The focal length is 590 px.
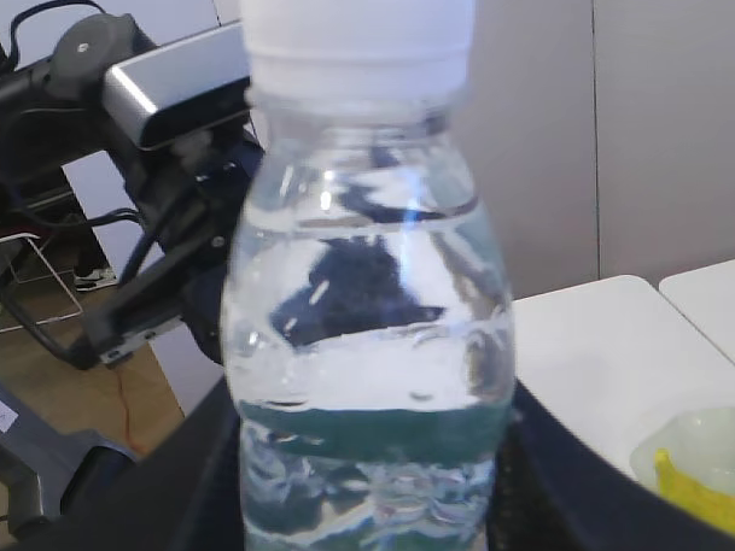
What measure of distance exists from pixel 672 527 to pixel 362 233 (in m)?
0.048

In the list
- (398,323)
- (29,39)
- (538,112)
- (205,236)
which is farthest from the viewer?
(538,112)

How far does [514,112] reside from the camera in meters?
1.129

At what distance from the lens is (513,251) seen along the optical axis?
4.263 ft

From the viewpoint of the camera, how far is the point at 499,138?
45.34 inches

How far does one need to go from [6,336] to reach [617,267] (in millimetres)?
2311

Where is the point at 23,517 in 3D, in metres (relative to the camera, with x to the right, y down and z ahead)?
(-0.268, 0.189, 0.475)

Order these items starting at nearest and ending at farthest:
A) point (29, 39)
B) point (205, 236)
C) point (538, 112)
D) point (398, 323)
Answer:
point (398, 323)
point (205, 236)
point (29, 39)
point (538, 112)

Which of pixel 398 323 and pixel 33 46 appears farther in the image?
pixel 33 46

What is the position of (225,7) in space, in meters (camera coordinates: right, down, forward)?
(-0.262, -0.494, 1.079)

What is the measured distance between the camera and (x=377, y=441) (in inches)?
2.94

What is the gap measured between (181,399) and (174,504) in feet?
4.743

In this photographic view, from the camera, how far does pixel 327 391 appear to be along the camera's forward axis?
0.244 ft

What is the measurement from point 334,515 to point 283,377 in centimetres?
1.9

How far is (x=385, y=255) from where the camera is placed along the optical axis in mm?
76

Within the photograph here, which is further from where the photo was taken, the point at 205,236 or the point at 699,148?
the point at 699,148

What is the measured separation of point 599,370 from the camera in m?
0.738

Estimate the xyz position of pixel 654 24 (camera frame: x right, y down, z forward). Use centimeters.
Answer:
(49.7, -43.5, 101.3)

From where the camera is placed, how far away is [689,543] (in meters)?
0.062

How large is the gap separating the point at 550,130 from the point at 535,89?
0.094 metres

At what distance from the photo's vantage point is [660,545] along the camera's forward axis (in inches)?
2.42

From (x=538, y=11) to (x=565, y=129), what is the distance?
237 mm

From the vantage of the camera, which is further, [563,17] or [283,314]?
[563,17]
